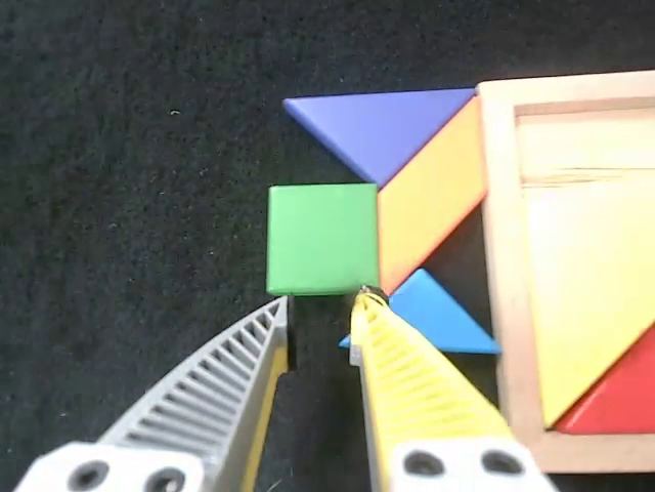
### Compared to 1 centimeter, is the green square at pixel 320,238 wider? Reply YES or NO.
YES

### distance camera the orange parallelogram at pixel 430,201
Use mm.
149 millimeters

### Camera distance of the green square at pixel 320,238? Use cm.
15 centimeters

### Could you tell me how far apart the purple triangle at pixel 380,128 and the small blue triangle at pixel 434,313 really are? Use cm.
6 centimeters

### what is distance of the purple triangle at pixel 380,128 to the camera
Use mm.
155 millimeters

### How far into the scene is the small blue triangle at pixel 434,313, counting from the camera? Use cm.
14 centimeters

